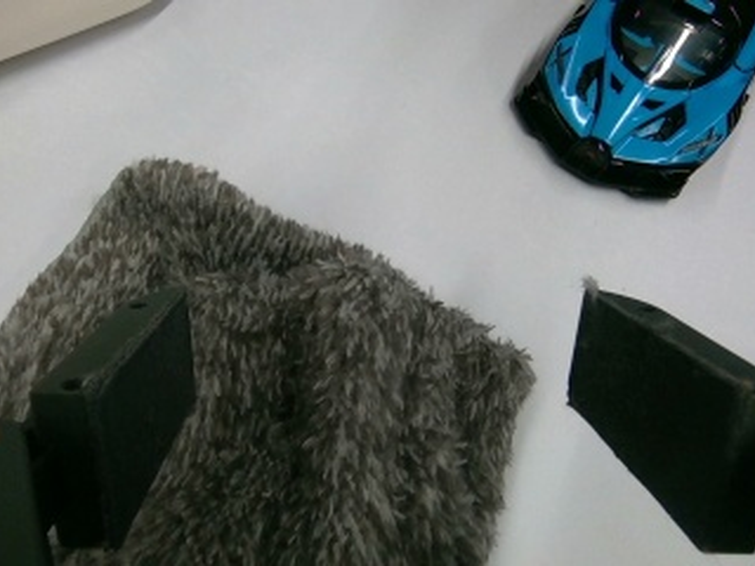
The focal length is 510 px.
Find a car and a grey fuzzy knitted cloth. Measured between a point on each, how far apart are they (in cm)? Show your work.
Car: at (631, 100), depth ≈ 17.5 cm
Grey fuzzy knitted cloth: at (338, 458), depth ≈ 9.5 cm
Offset across the image ≈ 13.9 cm
Depth offset = 17.5 − 9.5 = 8.0 cm
Total distance = √(offset across the image² + depth offset²) = √(13.9² + 8.0²) = 16.0 cm
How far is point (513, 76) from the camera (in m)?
0.202
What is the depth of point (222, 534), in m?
0.100
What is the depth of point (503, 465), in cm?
12.9
